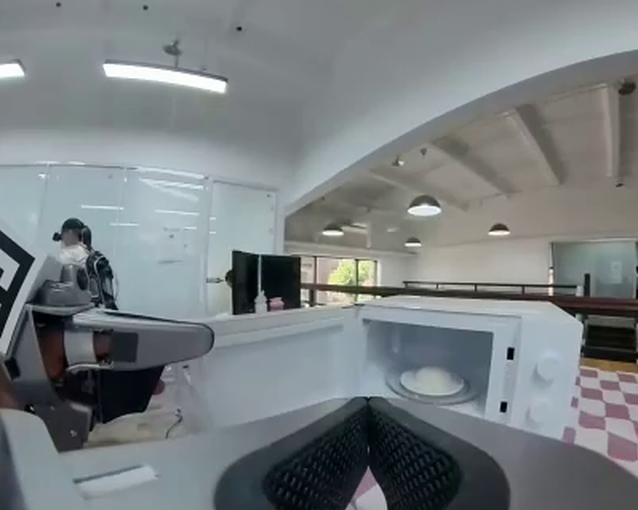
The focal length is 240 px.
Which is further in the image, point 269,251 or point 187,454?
point 269,251

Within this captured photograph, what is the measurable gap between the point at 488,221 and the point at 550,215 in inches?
53.71

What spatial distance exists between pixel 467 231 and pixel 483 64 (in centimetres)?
432.4

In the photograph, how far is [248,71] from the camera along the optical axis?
276.4 centimetres

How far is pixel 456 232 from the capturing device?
15.993 feet

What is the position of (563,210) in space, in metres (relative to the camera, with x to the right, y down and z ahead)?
(4.794, -1.039, 3.315)

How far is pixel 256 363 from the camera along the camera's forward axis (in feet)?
1.216

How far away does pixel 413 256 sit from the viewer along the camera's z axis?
530.7 centimetres

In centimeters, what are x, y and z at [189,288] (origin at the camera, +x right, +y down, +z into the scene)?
(-177.0, 42.6, 319.2)

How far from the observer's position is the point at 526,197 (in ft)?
12.816

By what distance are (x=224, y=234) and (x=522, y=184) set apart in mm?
5663

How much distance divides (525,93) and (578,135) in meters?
3.201

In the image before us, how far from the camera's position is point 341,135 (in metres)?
2.548

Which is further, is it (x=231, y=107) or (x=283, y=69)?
(x=231, y=107)

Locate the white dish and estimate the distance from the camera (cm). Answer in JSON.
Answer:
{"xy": [432, 382], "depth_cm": 46.7}

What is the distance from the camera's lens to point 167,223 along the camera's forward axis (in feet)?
10.097

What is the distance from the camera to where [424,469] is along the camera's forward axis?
0.188ft
